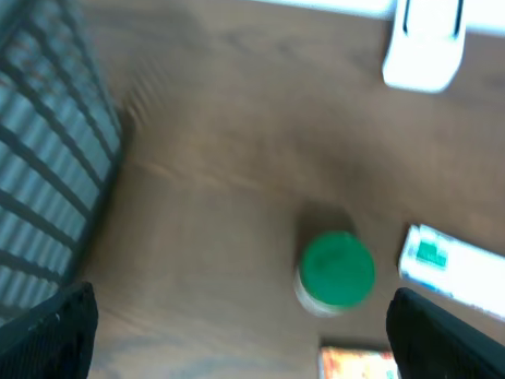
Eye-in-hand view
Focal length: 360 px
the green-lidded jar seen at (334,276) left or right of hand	Right
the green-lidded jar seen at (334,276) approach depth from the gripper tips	175 mm
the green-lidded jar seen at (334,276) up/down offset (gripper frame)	140 mm down
